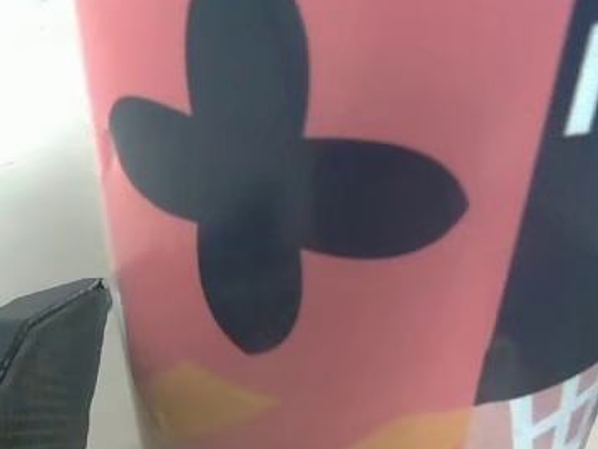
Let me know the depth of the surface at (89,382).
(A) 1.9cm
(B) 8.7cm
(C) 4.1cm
(B) 8.7cm
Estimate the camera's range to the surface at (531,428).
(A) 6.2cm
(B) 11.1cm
(A) 6.2cm
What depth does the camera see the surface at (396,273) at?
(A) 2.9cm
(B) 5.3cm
(B) 5.3cm
